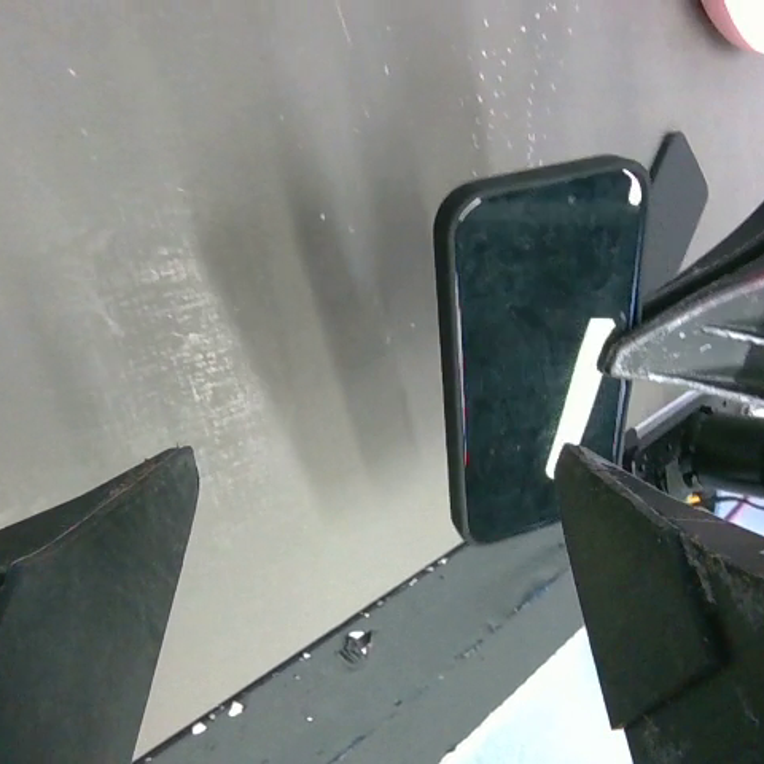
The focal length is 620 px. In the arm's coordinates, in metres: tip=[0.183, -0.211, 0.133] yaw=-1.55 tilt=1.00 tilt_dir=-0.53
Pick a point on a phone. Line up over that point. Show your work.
Phone: at (537, 245)
Spot straight below the gripper: (183, 415)
Offset right in the picture ≈ 0.073 m
Offset up in the picture ≈ 0.058 m
Picture right, in the arm's axes = (cos(yaw), sin(yaw)) = (cos(-1.55), sin(-1.55)) = (0.021, -1.000)
Picture up, in the arm's axes = (-sin(yaw), cos(yaw)) = (1.000, 0.021)
Move = offset right · picture right + offset up · picture up = 0.073 · (0.021, -1.000) + 0.058 · (1.000, 0.021) = (0.060, -0.072) m
Target = tip + move = (0.183, -0.211) + (0.060, -0.072) = (0.243, -0.283) m
Distance to move = √(0.060² + (-0.072)²) = 0.094 m
Lined up already (within 0.02 m)? 0.094 ≥ 0.02, so no
